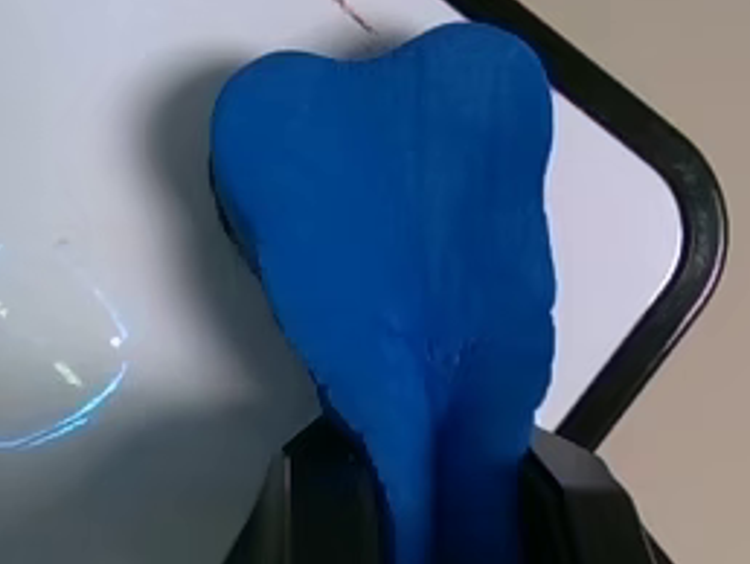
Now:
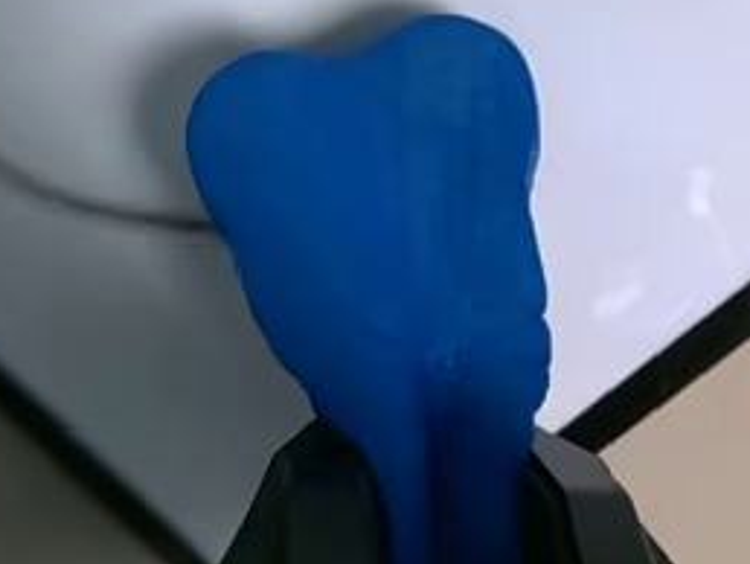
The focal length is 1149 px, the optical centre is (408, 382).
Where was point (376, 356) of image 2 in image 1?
moved
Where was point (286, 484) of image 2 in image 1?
on the gripper
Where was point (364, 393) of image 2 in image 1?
moved
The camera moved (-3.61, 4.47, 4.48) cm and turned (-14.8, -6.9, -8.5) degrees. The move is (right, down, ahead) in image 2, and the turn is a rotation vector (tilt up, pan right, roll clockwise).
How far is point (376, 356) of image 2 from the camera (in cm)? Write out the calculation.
Same point in image 1: it moved, so can't triangulate
Estimated depth: about 10.8 cm
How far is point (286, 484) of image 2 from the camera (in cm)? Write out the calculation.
Same point in image 1: it moves with the camera, so can't triangulate
Estimated depth: about 10.4 cm
